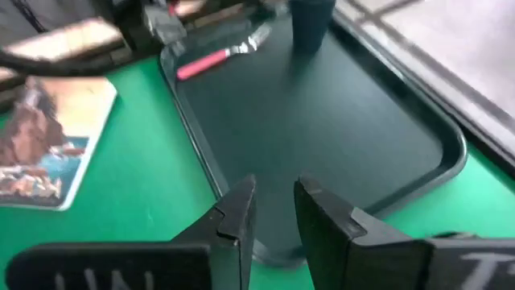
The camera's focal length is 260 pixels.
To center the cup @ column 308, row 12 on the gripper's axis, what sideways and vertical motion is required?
right: 7.5 cm and up: 10.8 cm
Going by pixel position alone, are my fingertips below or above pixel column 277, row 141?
below
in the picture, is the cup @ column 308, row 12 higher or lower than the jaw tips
higher
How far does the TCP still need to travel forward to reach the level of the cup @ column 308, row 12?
approximately 37.4 cm
